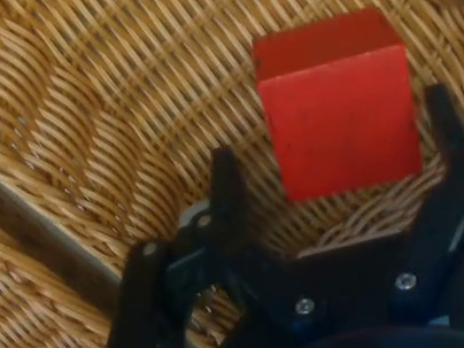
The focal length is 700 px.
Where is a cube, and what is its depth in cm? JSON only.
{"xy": [339, 103], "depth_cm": 23.5}
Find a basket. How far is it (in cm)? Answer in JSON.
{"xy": [18, 84], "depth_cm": 26.6}
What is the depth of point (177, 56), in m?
0.285
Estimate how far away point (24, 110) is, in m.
0.265
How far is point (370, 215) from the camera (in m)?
0.319
